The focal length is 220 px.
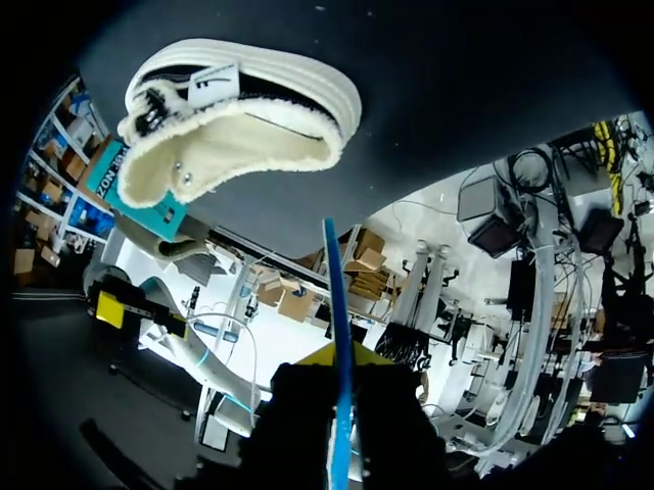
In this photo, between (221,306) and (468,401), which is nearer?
(221,306)

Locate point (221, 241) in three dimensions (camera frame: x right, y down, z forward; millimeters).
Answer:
(-796, -131, 1268)

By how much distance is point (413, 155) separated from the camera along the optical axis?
157mm

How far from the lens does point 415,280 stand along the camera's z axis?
5.796 feet

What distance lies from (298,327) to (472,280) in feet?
8.381

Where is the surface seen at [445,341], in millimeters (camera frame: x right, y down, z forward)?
(1760, 1359, 3146)

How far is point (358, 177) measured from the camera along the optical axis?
0.213 m

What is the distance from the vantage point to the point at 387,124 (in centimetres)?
13.6

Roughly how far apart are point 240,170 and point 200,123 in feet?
0.215

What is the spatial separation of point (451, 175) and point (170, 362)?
4.228m

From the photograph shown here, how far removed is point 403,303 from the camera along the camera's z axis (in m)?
1.675

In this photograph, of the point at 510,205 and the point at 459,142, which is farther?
the point at 510,205

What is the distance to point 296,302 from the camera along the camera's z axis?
180.8 cm

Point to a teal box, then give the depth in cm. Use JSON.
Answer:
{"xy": [162, 217], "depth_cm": 46.9}

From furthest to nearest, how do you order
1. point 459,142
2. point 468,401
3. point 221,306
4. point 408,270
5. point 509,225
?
point 468,401, point 221,306, point 408,270, point 509,225, point 459,142

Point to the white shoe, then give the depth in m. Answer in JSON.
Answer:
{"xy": [240, 123], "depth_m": 0.145}

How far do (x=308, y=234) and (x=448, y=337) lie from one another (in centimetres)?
360.0

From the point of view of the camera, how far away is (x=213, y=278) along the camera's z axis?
2928mm

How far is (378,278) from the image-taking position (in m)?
3.036

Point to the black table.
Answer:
[460,82]
